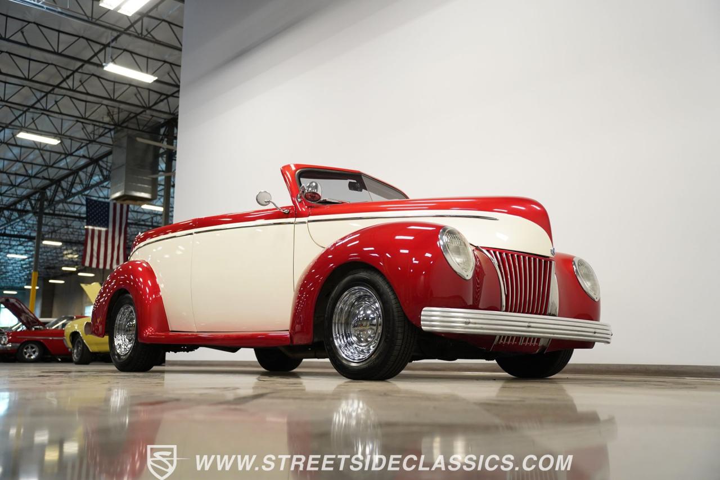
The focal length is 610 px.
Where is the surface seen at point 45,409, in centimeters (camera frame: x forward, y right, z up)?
(188, -96, -52)

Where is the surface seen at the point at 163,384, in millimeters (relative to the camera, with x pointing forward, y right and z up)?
(3221, -1031, -757)

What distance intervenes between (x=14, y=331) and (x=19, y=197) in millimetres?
17531

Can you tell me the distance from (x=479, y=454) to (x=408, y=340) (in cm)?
202

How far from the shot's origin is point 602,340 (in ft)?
12.5

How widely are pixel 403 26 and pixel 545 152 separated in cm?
255

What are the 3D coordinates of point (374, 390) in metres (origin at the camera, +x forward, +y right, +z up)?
(2.62, 0.06, -0.64)

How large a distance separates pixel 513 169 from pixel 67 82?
16456 millimetres

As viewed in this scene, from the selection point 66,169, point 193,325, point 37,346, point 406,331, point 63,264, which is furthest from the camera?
point 63,264

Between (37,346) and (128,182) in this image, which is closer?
(37,346)

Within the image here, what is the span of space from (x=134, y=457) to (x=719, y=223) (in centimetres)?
486

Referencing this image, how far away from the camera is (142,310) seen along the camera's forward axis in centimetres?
500

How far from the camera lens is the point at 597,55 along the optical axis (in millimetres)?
5547

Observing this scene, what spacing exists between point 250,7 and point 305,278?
7.34m

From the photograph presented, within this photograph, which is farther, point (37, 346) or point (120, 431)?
point (37, 346)

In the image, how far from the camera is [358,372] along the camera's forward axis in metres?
3.28

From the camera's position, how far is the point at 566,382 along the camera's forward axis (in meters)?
3.63

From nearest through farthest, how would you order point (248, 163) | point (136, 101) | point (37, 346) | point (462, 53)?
1. point (462, 53)
2. point (248, 163)
3. point (37, 346)
4. point (136, 101)

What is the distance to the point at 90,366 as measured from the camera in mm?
9562

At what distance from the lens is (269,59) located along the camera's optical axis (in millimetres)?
9148

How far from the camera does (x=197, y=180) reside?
10.1 meters

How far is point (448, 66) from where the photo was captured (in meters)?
6.67

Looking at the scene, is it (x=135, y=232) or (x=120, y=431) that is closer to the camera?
(x=120, y=431)
